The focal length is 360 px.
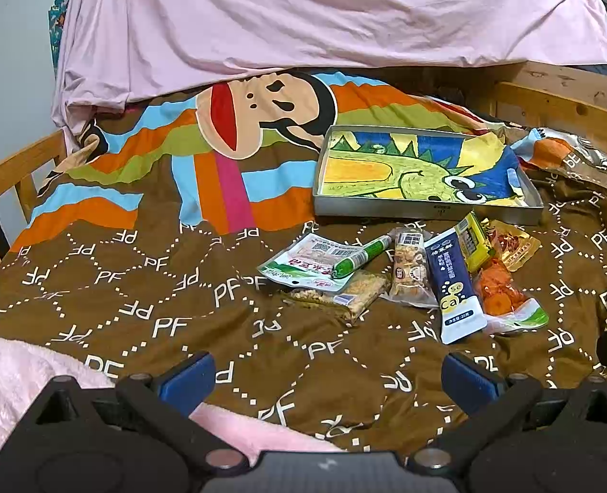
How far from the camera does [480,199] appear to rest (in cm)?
52.0

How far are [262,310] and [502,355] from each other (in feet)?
0.764

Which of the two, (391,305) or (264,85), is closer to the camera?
(391,305)

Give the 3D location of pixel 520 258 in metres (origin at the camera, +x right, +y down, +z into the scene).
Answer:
(0.265, 0.011, 0.378)

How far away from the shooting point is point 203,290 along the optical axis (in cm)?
36.1

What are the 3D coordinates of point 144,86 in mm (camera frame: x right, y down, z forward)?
(-404, -406, 768)

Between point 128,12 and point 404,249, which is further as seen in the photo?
point 128,12

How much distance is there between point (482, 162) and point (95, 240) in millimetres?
662

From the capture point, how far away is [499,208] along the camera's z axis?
0.454m

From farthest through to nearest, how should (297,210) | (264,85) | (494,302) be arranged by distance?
1. (264,85)
2. (297,210)
3. (494,302)

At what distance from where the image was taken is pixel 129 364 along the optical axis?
251 millimetres

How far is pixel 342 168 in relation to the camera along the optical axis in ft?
2.011

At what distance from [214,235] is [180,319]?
16.2 centimetres

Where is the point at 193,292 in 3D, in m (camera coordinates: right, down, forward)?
(-0.119, 0.048, 0.368)

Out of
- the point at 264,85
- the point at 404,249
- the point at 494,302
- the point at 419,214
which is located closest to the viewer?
the point at 494,302

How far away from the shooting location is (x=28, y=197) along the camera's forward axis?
54.8cm

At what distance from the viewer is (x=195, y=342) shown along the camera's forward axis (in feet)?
0.945

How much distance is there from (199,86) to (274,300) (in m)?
0.631

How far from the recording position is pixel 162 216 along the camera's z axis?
0.483 m

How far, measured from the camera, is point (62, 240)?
15.37 inches

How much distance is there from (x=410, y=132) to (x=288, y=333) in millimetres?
518

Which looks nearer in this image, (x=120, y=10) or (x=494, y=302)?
(x=494, y=302)

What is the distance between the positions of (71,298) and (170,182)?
0.972 ft
